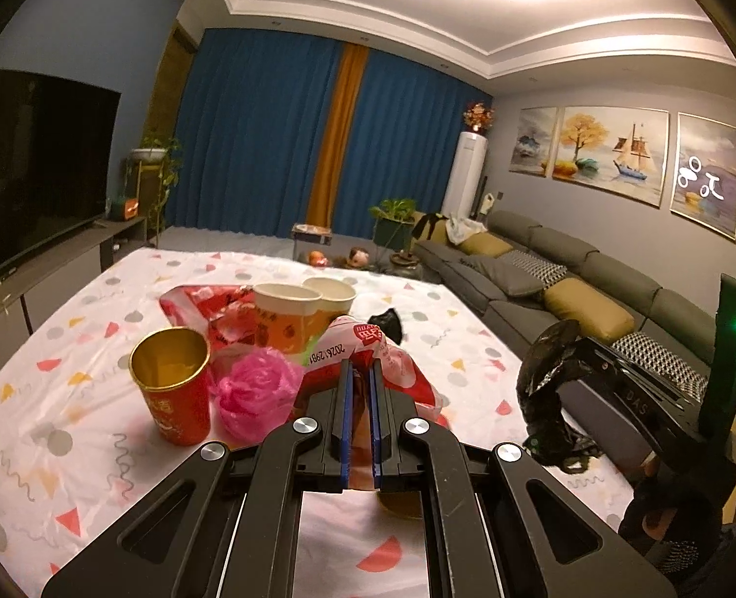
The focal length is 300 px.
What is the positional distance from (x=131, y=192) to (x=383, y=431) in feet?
8.19

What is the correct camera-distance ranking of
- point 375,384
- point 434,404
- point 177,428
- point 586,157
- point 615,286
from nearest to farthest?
1. point 375,384
2. point 434,404
3. point 177,428
4. point 615,286
5. point 586,157

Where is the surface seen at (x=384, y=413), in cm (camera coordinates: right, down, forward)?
(0.5, 3.5, 8.8)

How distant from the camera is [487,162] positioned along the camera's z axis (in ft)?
10.63

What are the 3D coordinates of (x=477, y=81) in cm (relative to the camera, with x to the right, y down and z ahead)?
(137.0, -266.0, 275.8)

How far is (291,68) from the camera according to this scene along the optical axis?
96.38 inches

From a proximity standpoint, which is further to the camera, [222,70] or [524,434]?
[222,70]

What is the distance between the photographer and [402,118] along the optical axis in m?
2.98

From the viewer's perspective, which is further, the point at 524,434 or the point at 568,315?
the point at 568,315

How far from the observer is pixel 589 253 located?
1.74 meters

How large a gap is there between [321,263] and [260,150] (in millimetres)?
2294

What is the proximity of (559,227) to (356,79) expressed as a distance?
2629 mm

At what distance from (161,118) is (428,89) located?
9.768 feet

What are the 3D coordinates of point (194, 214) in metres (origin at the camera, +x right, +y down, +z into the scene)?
(-1.943, -0.948, 2.839)

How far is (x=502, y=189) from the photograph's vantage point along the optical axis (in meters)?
3.00

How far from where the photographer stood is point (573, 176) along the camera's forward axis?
2.01 m

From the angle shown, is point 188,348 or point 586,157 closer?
point 188,348

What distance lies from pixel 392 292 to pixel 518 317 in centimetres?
116.0

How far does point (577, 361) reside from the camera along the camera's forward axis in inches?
7.57

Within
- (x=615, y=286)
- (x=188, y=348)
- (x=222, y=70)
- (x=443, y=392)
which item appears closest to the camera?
(x=188, y=348)

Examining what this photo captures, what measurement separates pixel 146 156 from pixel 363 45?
8.514 feet

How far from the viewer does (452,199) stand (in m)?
3.29

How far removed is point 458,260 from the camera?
2.30m
